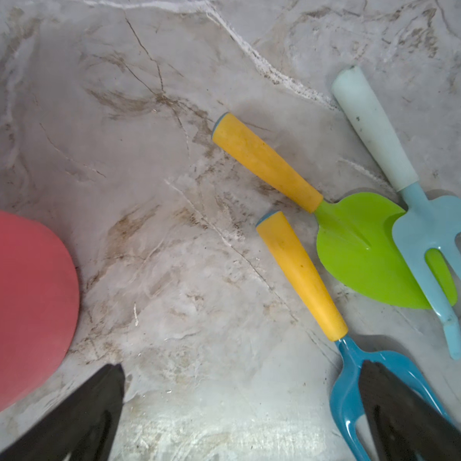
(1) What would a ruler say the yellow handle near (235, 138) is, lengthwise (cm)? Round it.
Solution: Around 10 cm
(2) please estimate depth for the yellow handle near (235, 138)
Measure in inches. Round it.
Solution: Around 8 in
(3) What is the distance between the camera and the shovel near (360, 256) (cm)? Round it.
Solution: Around 20 cm
